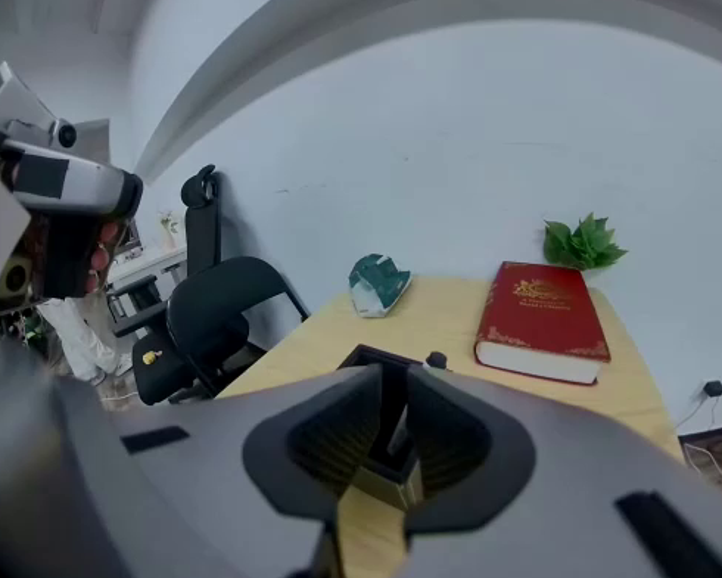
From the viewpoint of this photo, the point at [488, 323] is 29.5 cm away.
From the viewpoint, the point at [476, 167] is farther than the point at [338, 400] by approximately 31.9 cm.
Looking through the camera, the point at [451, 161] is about 41.3 cm away.
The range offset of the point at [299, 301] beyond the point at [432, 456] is 87.7 cm.
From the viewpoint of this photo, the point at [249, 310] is 129.6 cm away.
